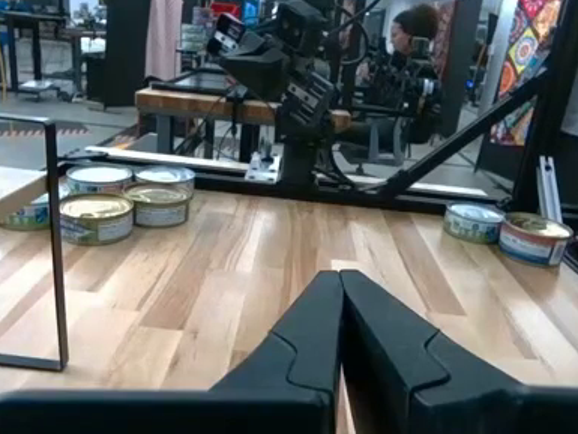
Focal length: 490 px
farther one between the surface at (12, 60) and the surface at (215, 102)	the surface at (12, 60)
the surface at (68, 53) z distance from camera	535.3 cm
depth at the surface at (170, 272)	50.5 cm
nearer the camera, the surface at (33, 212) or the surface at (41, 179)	the surface at (41, 179)
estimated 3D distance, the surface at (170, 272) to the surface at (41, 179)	23.0 cm
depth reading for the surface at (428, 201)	76.5 cm
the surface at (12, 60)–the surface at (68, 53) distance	57.2 cm
